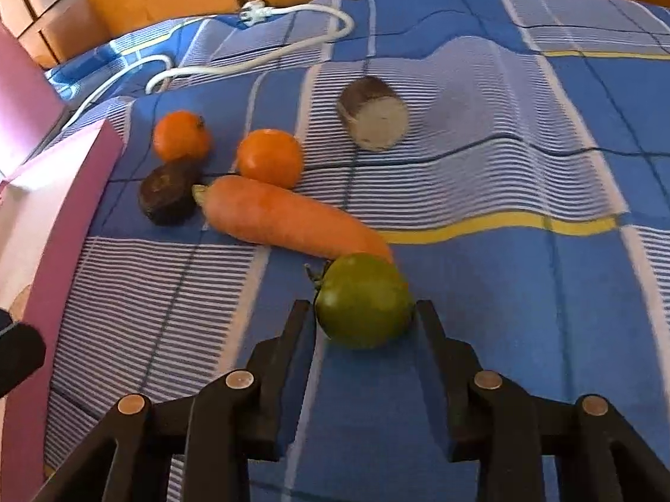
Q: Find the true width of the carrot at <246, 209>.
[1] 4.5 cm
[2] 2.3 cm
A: [2] 2.3 cm
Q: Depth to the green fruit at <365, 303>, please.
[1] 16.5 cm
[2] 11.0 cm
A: [2] 11.0 cm
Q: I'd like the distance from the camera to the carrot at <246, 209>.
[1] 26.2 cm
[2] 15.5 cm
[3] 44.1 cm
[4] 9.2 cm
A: [2] 15.5 cm
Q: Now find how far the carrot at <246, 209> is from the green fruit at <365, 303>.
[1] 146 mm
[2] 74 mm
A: [2] 74 mm
